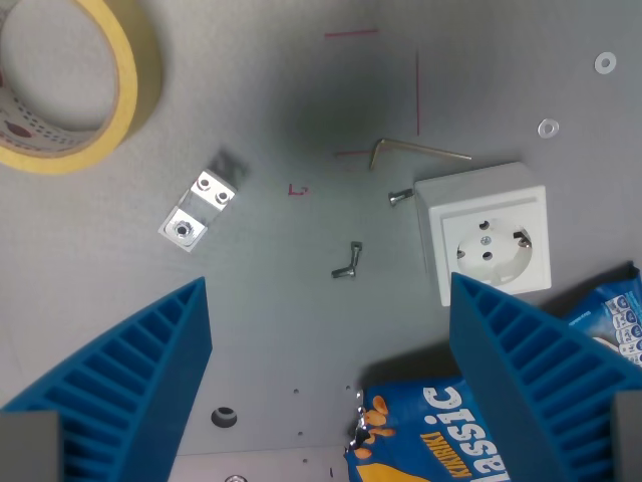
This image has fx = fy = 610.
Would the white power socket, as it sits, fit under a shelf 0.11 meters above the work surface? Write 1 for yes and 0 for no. 1
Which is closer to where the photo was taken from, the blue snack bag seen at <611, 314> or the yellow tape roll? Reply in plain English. The nearer to the camera, of the blue snack bag seen at <611, 314> and the yellow tape roll, is the yellow tape roll.
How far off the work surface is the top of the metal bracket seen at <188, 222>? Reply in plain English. Measured up from the work surface, the highest point of the metal bracket seen at <188, 222> is at 0.031 meters.
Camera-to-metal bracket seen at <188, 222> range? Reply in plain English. From where the picture was taken, the metal bracket seen at <188, 222> is about 0.351 meters away.
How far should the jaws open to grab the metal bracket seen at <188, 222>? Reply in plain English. The estimated width of the metal bracket seen at <188, 222> is 0.021 meters.
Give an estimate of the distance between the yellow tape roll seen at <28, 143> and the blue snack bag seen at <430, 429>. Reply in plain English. The yellow tape roll seen at <28, 143> and the blue snack bag seen at <430, 429> are 0.287 meters apart.
